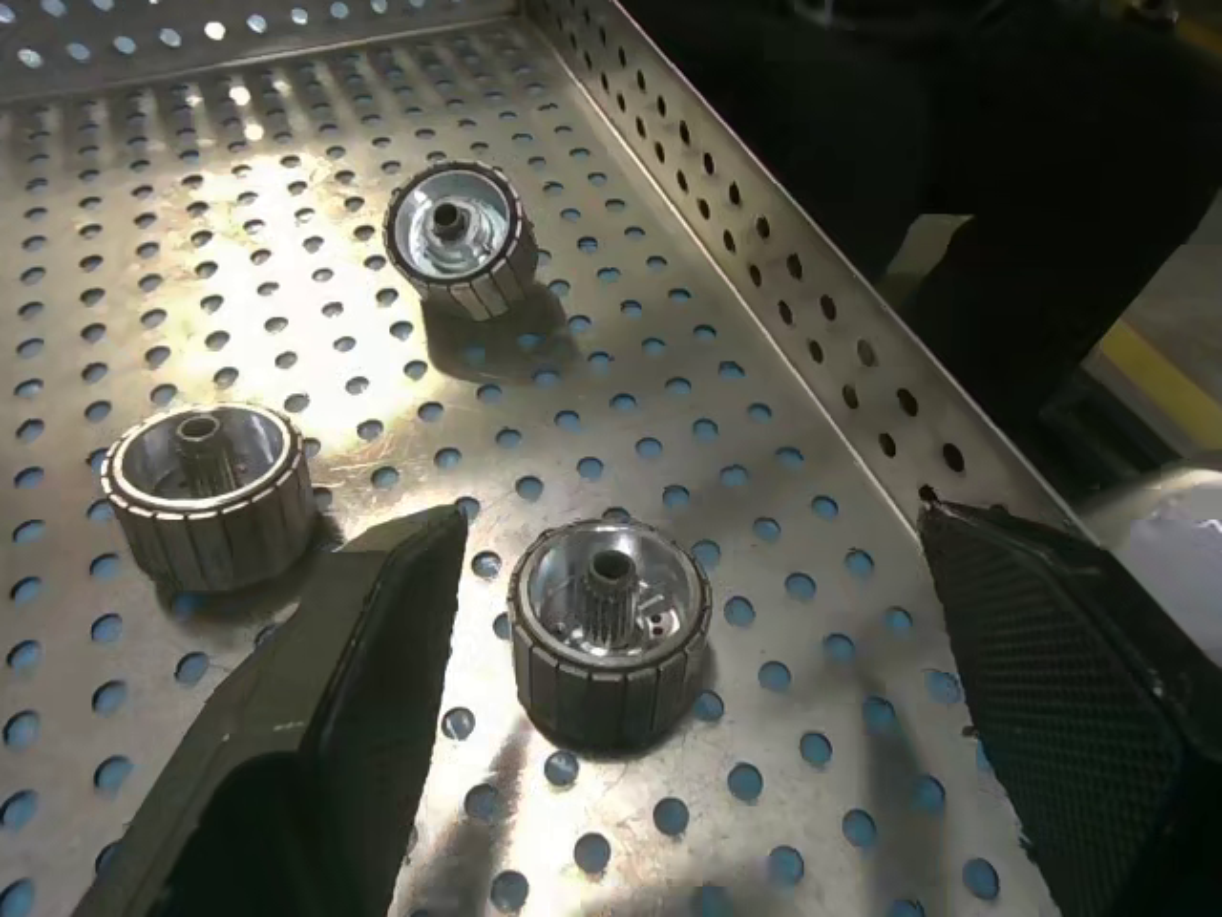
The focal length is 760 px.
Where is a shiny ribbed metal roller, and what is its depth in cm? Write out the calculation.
Pixel: (205, 486)
Endpoints: (190, 408), (229, 589)
Size in the image = √((229 − 190)² + (589 − 408)²) = 185 px
Physical size ≈ 3.8 cm
Distance from the camera = focal length × physical size ÷ size in the image = 760 × 3.8 ÷ 185 = 15.6 cm
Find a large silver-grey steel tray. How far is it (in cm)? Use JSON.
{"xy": [707, 381], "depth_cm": 19.8}
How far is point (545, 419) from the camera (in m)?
0.190
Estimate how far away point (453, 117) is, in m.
0.271
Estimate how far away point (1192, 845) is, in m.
0.058
